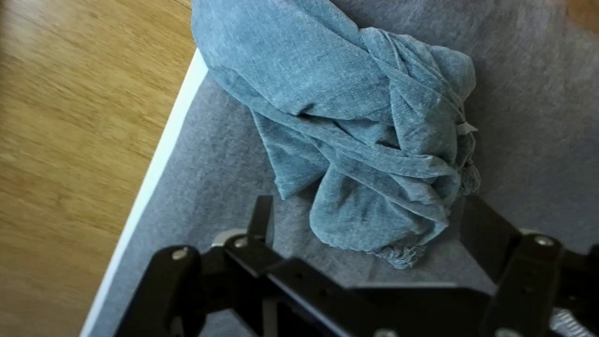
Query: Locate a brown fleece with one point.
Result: No brown fleece in view, so I can't say.
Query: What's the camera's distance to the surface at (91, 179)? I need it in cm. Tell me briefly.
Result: The surface at (91, 179) appears at a camera distance of 132.4 centimetres.
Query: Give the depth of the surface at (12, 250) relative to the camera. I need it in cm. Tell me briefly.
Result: The camera is separated from the surface at (12, 250) by 148.0 centimetres.
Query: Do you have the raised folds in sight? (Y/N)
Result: Y
